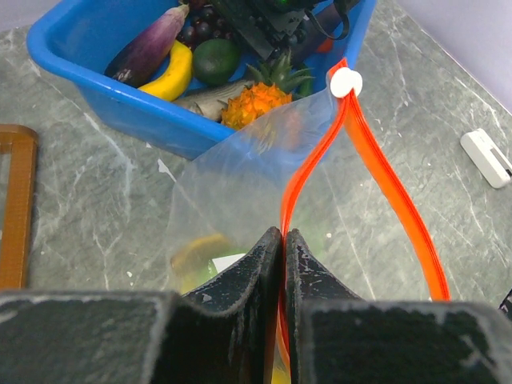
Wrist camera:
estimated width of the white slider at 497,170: 4.6 cm
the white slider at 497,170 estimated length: 10.2 cm
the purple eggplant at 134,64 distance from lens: 42.6 cm
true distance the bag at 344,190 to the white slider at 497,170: 26.7 cm
